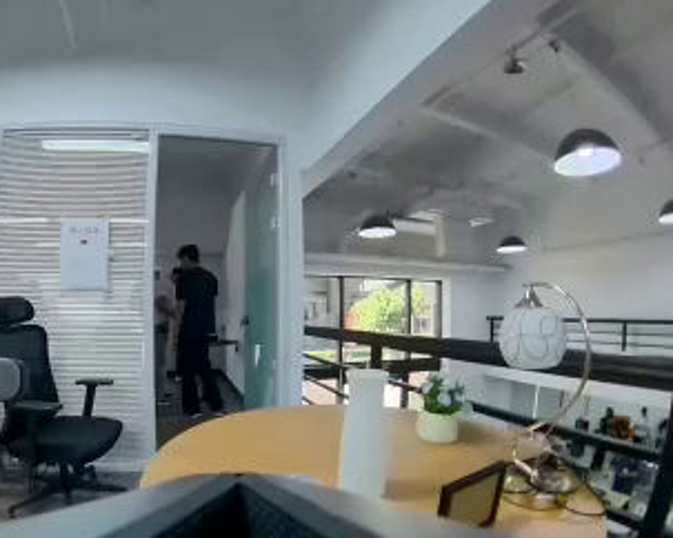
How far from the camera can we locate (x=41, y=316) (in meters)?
1.443

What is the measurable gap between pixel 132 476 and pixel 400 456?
1760 millimetres

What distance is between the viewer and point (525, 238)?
603.7cm

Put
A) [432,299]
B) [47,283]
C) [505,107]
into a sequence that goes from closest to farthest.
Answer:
[47,283] < [505,107] < [432,299]

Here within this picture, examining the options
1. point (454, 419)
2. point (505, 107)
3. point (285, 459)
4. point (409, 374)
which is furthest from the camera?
point (409, 374)

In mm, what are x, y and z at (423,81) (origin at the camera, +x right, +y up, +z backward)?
(406, 819, -1444)

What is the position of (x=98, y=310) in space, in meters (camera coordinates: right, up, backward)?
(-1.386, -0.216, -1.623)

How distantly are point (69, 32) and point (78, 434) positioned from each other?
2534 mm

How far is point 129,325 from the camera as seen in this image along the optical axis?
5.580 ft

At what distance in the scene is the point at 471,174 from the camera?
17.440ft

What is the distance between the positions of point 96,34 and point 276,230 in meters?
1.968

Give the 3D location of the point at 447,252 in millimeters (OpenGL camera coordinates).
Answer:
(1523, 240, -4724)

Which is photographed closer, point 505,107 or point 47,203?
point 47,203

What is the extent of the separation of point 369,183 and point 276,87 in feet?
10.391

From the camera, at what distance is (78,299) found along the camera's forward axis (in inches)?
61.91

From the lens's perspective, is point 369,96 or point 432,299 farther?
point 432,299

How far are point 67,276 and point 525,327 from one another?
2.138 m

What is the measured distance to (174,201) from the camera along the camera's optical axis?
3.733 m

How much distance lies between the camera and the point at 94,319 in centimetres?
160.2

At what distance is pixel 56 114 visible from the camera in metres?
1.616

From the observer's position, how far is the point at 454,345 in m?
1.233

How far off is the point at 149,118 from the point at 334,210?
3687 millimetres

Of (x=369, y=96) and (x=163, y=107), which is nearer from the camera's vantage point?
(x=369, y=96)
